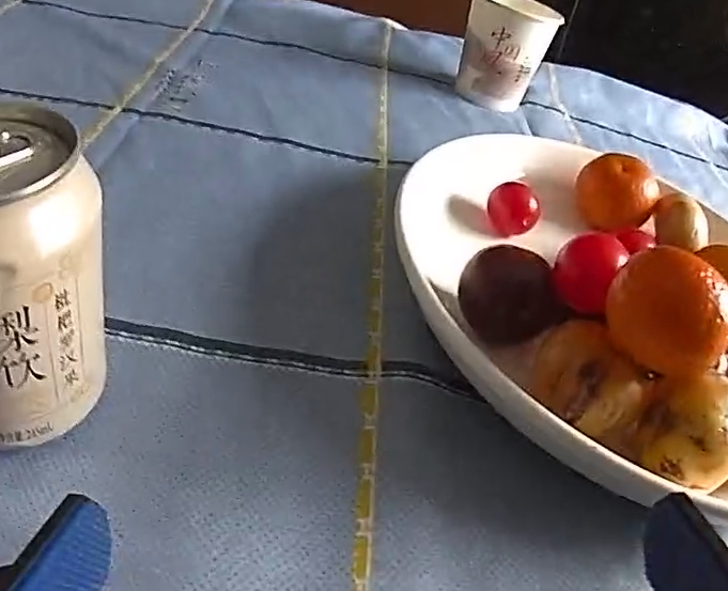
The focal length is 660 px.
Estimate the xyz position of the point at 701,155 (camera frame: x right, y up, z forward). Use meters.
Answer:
(0.318, 0.135, 0.554)

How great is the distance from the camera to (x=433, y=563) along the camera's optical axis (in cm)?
18.7

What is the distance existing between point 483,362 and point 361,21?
1.465ft

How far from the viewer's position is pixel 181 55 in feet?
1.427

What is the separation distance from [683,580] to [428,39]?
1.822 feet

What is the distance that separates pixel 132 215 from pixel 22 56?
208 mm

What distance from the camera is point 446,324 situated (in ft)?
0.722

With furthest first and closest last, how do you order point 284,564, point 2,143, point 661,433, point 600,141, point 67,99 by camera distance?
point 600,141
point 67,99
point 661,433
point 284,564
point 2,143

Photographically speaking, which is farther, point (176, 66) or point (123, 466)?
point (176, 66)

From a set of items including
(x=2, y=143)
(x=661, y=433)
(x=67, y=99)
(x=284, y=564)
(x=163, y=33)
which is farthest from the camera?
(x=163, y=33)

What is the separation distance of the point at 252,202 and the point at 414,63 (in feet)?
0.910

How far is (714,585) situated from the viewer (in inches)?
3.17

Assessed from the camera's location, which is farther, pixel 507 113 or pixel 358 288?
pixel 507 113

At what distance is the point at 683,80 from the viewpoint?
120.6cm

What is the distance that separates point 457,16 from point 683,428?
3.894ft

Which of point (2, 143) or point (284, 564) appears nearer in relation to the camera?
point (2, 143)

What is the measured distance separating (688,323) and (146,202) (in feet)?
0.765

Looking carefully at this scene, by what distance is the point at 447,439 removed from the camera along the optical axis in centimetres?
22.6

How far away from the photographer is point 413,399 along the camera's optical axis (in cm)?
23.7

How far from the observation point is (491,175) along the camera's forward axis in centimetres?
34.4

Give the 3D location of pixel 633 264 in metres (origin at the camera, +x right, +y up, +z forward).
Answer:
(0.086, 0.010, 0.199)

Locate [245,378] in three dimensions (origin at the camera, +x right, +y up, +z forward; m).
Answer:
(-0.042, -0.029, 0.227)

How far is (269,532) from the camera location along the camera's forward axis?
0.184 meters
